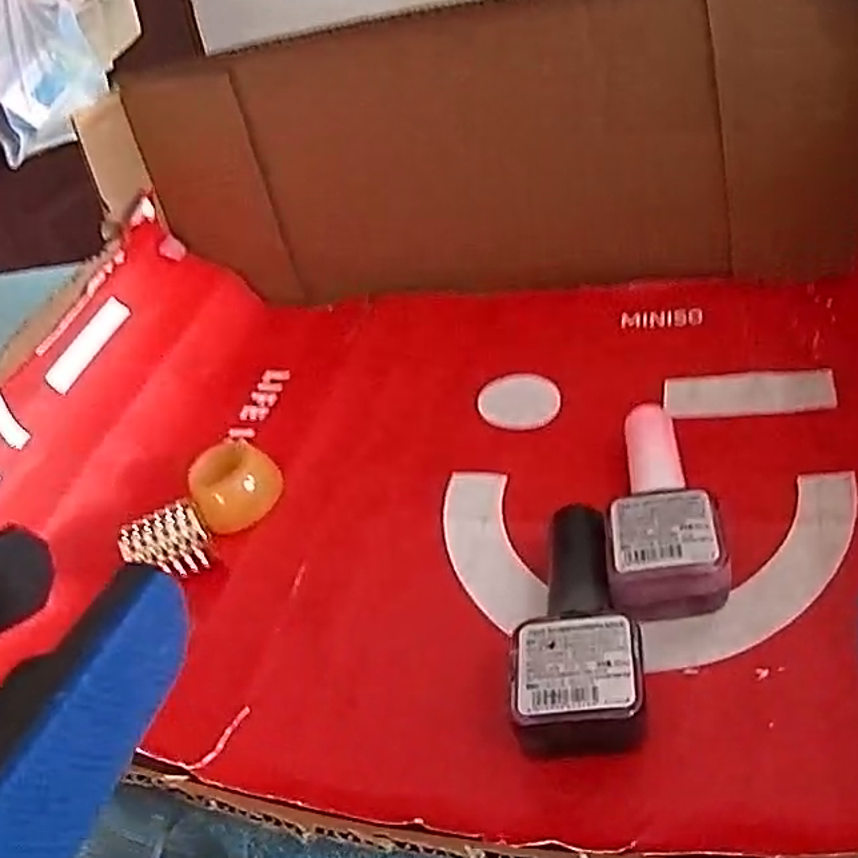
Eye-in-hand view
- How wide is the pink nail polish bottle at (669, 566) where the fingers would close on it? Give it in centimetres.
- 3.1 centimetres.
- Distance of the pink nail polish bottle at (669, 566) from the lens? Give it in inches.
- 8.5 inches.
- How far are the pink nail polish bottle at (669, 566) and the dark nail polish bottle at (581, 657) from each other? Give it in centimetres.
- 3.7 centimetres.
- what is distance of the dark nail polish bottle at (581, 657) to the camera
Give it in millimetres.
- 196 millimetres.
